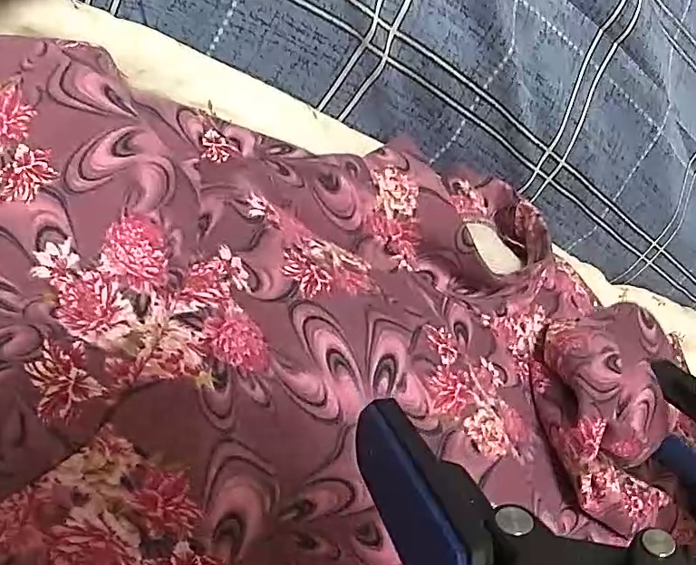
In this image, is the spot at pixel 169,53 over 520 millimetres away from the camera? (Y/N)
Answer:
N
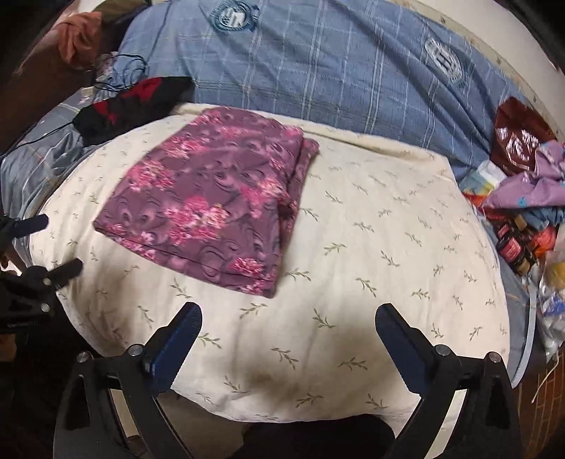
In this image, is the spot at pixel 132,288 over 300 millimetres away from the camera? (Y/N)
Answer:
N
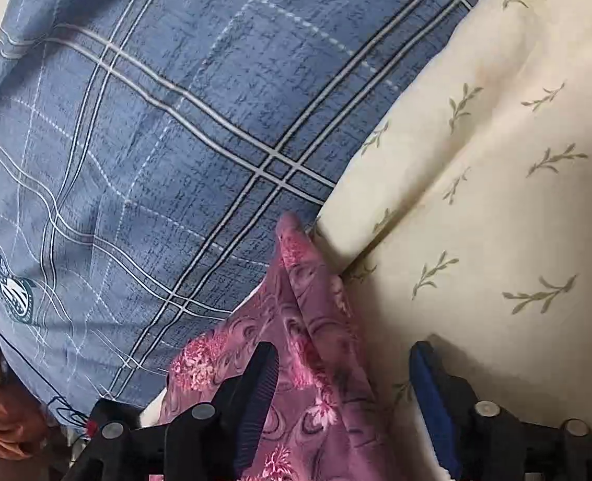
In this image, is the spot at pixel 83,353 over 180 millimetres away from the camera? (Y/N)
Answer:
Y
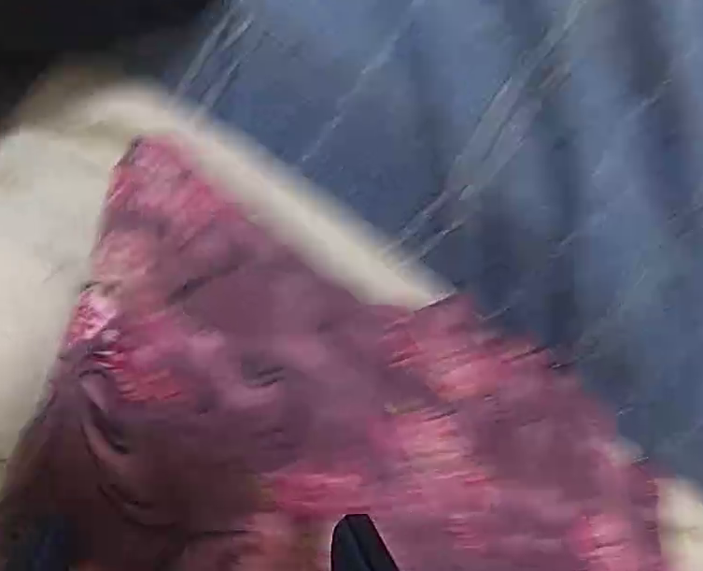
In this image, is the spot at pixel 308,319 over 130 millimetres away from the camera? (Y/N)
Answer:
Y
